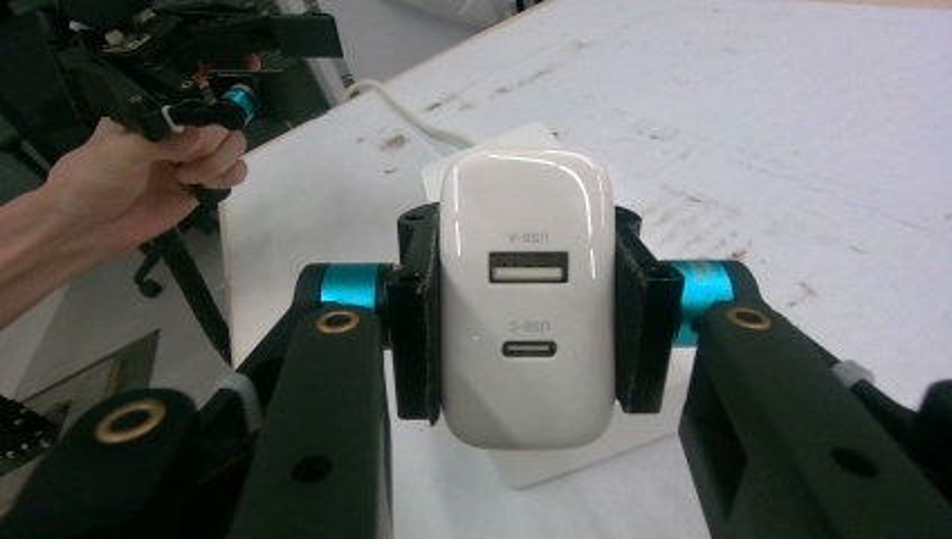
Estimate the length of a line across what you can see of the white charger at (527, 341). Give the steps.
Real size ≈ 5.7 cm
Endpoints: (527, 151), (527, 448)
Apparent size = 448 − 151 = 297 px
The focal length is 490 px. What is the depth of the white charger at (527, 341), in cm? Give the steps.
Depth = focal length × real size ÷ apparent size = 490 × 5.7 ÷ 297 = 9.4 cm
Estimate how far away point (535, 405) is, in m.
0.094
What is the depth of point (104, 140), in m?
0.264
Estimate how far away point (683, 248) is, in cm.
23.7
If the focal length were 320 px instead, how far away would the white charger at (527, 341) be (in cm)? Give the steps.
Depth = focal length × real size ÷ apparent size = 320 × 5.7 ÷ 297 = 6.1 cm
